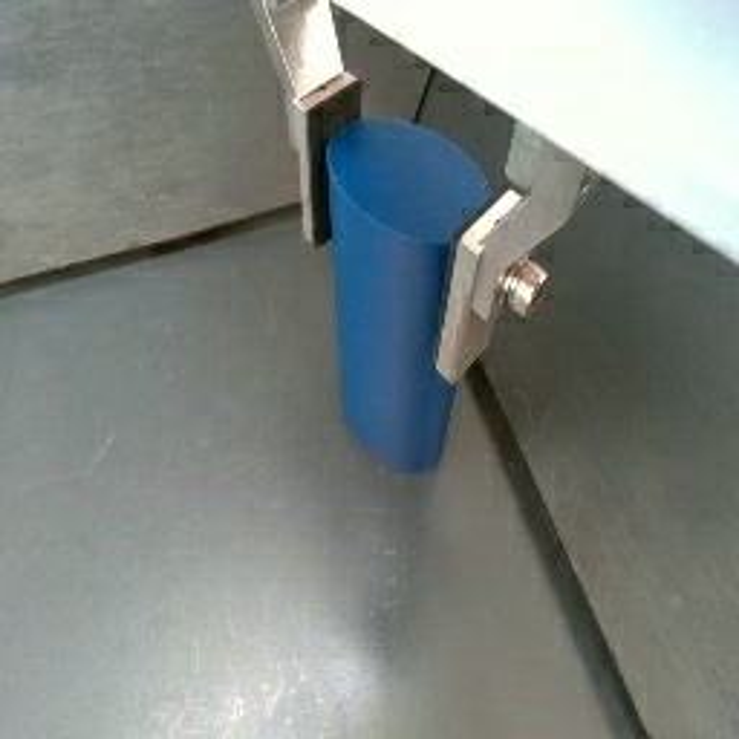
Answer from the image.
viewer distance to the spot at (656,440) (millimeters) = 156
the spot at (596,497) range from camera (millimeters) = 165
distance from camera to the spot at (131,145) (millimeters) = 245
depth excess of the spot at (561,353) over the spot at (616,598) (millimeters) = 29
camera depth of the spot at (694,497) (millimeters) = 146
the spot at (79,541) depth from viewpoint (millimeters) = 187
